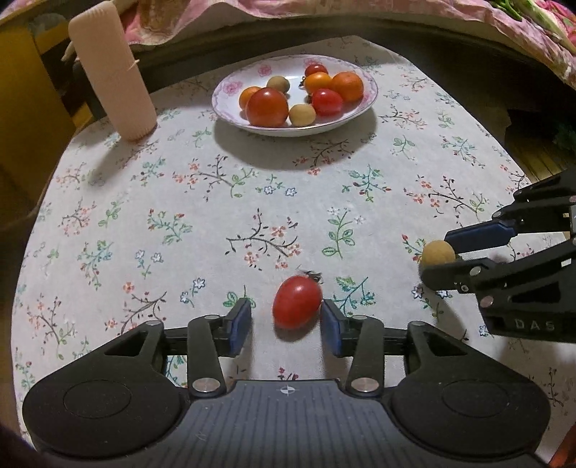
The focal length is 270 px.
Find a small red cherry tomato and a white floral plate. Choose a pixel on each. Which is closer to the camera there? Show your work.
Small red cherry tomato: at (297, 302), depth: about 14.9 cm
White floral plate: at (367, 97), depth: about 24.3 cm
Compare the depths: 14.9 < 24.3
Closer: small red cherry tomato
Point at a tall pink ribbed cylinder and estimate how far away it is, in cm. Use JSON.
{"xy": [111, 72], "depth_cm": 20.0}
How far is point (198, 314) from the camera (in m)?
0.174
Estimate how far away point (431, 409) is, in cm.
4.4
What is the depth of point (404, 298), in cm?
16.8
